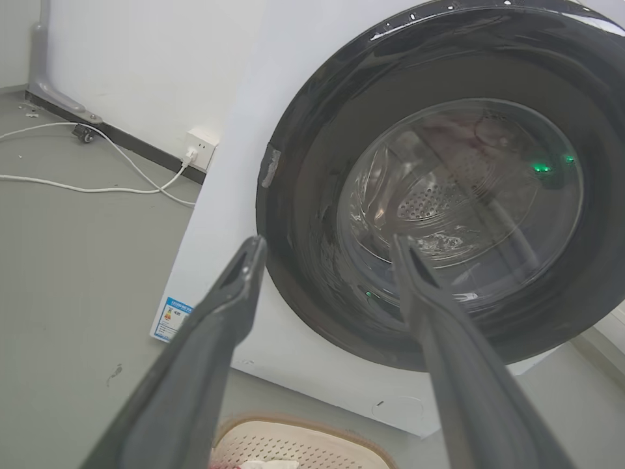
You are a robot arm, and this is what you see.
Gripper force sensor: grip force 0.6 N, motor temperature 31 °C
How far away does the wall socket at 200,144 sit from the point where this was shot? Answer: 107.7 cm
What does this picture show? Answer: A two-fingered gripper is in front of a white front-loading washing machine with a dark round door, with a light-coloured basket on the grey floor below.
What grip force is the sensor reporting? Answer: The grip force is 0.6 N.
